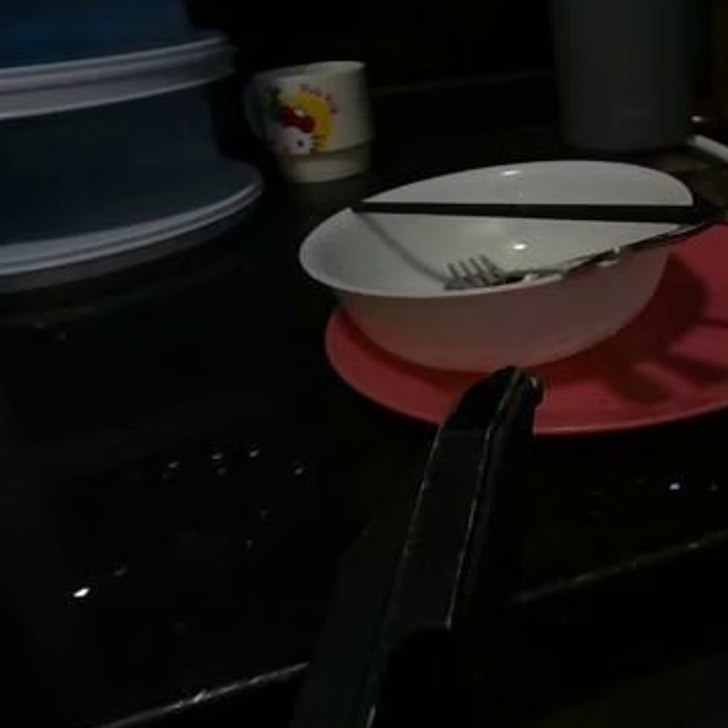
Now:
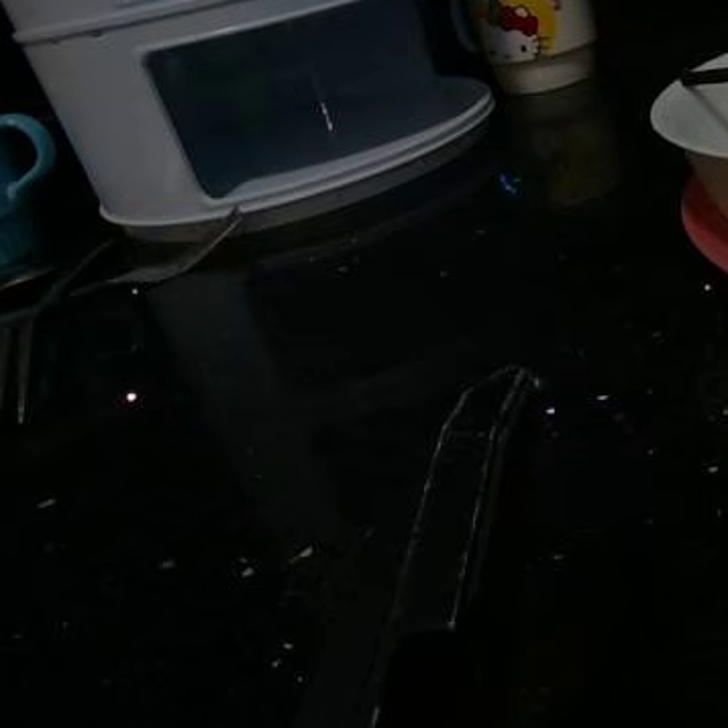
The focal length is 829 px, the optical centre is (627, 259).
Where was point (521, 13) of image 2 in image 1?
[299, 113]
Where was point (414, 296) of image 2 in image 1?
[116, 365]
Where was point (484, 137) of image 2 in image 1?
[244, 222]
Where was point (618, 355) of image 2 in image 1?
[251, 424]
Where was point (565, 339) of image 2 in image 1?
[218, 409]
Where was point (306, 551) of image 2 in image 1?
out of view
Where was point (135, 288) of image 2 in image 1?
out of view
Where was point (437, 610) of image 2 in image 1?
on the gripper
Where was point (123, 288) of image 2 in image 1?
out of view
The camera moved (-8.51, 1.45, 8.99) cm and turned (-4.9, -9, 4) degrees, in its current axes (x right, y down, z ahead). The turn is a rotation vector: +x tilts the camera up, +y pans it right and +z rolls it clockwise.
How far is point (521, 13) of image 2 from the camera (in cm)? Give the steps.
Same point in image 1: (299, 113)
Lens distortion: small
With the camera's turn undone = (299, 113) rotated by (4.9, 9, -4) degrees = (426, 66)
Disparity in x = 426 - 521 = -95 px
Pixels from centre = 426 - 627 = -201 px
Depth = (focal length * move right - pixels from centre * move ahead) / disparity = (829 * (-8.51) - (-201) * 8.99) / (-95) = (-7054.79 - (-1806.99)) / (-95) = -5247.8 / (-95) = 55.2 cm
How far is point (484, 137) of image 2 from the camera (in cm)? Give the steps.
Same point in image 1: (244, 222)
Lens distortion: small
With the camera's turn undone = (244, 222) rotated by (4.9, 9, -4) degrees = (387, 176)
Disparity in x = 387 - 484 = -97 px
Pixels from centre = 387 - 627 = -240 px
Depth = (focal length * move right - pixels from centre * move ahead) / disparity = (829 * (-8.51) - (-240) * 8.99) / (-97) = (-7054.79 - (-2157.6)) / (-97) = -4897.19 / (-97) = 50.5 cm
